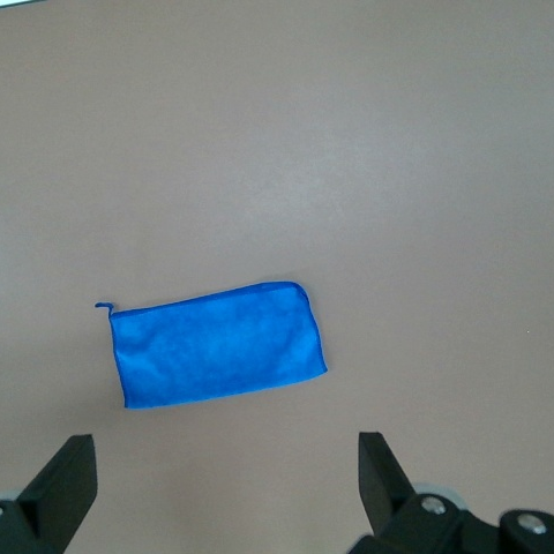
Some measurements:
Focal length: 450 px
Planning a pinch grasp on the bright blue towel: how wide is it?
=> The real-world width of the bright blue towel is close to 0.150 m.
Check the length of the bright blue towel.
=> Taking its longest dimension, the bright blue towel measures about 0.299 m.
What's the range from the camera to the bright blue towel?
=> From the lens, the bright blue towel is about 0.649 m away.
